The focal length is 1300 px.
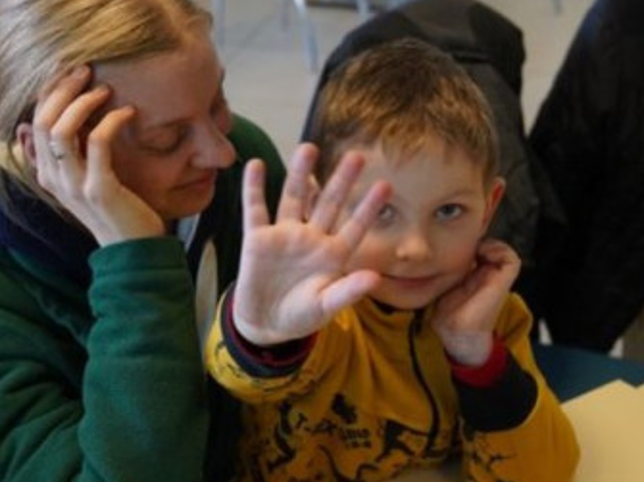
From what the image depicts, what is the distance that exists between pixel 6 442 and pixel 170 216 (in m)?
0.23

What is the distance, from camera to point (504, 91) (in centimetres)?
172

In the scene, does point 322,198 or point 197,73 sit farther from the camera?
point 197,73

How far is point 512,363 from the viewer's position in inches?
43.1

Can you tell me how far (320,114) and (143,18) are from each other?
18 cm

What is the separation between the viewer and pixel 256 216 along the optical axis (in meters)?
0.90

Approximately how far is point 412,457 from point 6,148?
450 mm

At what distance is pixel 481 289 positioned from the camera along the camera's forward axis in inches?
41.6

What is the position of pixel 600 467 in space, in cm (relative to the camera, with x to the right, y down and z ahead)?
(25, 21, 118)

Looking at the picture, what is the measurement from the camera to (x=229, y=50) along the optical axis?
15.9 feet

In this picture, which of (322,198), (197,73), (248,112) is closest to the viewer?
(322,198)

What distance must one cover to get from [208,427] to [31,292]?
193 millimetres

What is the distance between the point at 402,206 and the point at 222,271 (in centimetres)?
32

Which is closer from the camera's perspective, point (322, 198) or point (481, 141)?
point (322, 198)

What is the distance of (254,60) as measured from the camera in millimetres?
4709

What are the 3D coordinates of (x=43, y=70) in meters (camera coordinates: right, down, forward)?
(-0.22, -0.14, 1.03)

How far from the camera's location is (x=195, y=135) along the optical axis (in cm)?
107

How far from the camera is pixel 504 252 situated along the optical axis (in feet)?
3.58

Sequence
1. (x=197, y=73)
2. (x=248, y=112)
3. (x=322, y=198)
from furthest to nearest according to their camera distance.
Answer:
(x=248, y=112) → (x=197, y=73) → (x=322, y=198)

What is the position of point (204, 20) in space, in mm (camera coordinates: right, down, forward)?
(-99, -187, 1101)

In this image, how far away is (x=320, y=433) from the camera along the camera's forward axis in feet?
3.86

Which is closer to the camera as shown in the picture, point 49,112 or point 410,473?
point 49,112

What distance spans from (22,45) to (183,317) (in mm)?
261
